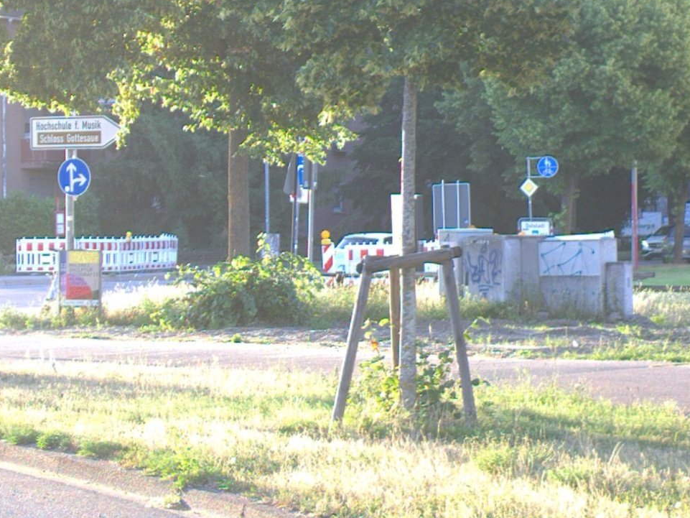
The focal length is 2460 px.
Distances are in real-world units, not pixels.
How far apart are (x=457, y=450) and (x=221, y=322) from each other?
1965 cm

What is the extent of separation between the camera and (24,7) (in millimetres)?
22488

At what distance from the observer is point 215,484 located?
44.6 feet

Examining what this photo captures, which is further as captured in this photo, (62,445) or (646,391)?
(646,391)

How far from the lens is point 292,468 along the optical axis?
1486cm

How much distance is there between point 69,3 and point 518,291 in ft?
45.2

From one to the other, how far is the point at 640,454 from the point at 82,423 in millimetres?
4666

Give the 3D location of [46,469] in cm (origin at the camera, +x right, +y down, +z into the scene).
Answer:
(-193, 135, 1586)

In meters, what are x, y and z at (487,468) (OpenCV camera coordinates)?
(0.86, 1.25, 14.86)

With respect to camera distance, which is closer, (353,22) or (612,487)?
(612,487)

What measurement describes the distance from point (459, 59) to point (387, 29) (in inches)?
21.0

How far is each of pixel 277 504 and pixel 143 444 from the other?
3.65 meters

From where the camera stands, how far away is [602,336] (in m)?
31.4

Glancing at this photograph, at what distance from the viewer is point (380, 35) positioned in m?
15.8

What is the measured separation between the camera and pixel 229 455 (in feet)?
50.9

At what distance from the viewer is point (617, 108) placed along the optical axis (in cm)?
7121

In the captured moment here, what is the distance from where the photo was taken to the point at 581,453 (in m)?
16.0

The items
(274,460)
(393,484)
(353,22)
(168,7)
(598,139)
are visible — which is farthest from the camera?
(598,139)

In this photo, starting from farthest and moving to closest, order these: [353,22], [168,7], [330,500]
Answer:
[168,7], [353,22], [330,500]

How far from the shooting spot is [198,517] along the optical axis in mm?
13490

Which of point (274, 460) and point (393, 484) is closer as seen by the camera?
point (393, 484)

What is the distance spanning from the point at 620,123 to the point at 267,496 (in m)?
59.5

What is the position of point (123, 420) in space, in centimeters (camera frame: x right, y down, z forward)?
(-167, 122, 1858)
